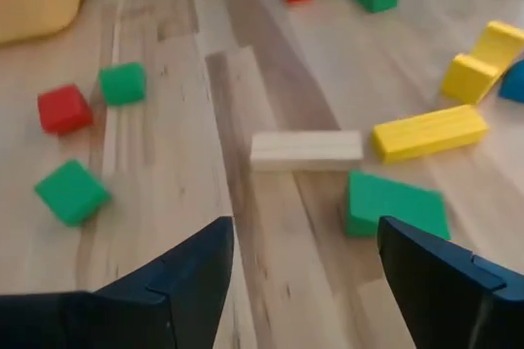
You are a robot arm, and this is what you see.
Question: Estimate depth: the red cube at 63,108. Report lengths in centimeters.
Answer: 23.9 cm

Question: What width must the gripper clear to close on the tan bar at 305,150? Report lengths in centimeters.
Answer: 2.6 cm

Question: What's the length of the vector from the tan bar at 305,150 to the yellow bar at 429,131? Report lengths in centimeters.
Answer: 8.2 cm

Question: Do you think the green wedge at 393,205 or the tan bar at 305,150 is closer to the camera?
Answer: the green wedge

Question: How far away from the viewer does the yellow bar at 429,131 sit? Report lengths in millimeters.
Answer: 206 mm

